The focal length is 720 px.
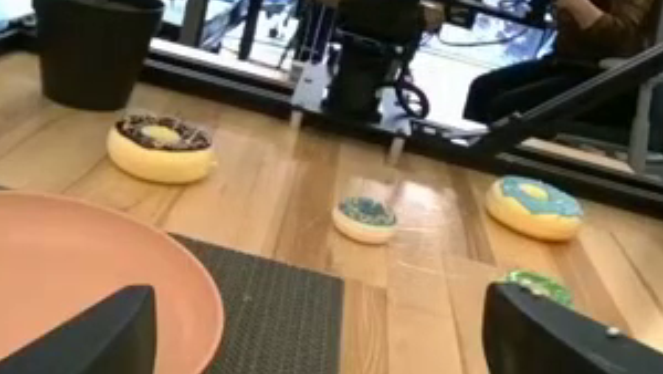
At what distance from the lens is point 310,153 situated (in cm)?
67.9

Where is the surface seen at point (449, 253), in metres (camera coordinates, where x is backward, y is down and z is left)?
(-0.559, 0.051, -0.089)

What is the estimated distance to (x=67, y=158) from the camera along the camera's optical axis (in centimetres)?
52.9

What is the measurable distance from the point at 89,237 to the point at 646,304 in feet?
1.375

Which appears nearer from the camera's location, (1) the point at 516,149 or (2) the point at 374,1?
(2) the point at 374,1

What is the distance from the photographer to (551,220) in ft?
2.045

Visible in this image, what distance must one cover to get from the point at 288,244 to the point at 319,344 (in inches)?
4.46

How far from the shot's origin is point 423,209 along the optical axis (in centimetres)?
63.0

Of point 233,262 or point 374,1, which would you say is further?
point 374,1

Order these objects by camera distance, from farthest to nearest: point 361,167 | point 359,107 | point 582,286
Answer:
point 359,107
point 361,167
point 582,286

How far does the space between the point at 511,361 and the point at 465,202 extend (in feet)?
1.898

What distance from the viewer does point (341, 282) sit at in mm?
472

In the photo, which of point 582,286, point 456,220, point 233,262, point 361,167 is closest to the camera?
point 233,262

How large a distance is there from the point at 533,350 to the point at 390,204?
52.4 centimetres

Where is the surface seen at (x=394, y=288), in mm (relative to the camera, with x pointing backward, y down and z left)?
(-486, 68, -41)

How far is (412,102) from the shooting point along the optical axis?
0.776 m

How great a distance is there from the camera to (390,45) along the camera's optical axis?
724 millimetres

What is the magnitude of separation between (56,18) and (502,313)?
22.87 inches

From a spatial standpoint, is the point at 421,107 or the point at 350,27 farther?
the point at 421,107

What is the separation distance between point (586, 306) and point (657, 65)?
0.981 ft

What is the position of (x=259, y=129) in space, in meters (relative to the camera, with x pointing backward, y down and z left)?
(-0.703, -0.056, 0.072)

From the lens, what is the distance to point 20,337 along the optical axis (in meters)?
0.326

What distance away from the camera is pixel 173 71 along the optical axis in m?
0.758
